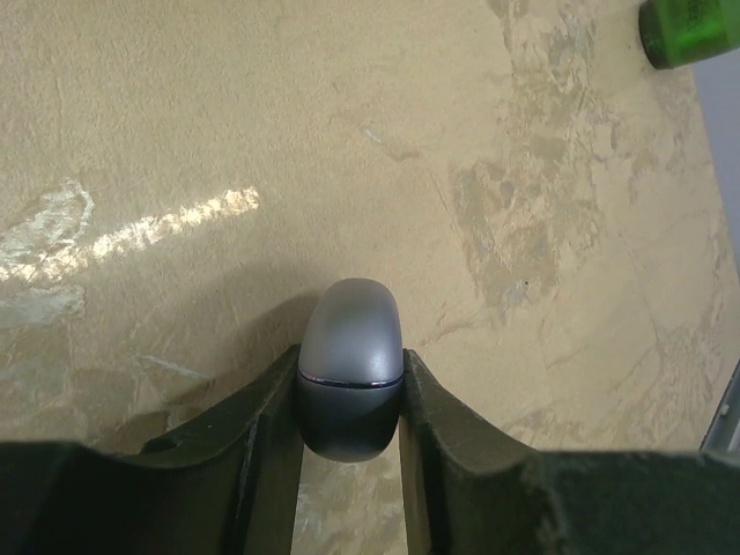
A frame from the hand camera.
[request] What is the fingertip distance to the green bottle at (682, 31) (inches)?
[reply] 15.0 in
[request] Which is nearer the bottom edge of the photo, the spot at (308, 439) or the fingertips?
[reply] the spot at (308, 439)
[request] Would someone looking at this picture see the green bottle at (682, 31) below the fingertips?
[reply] no
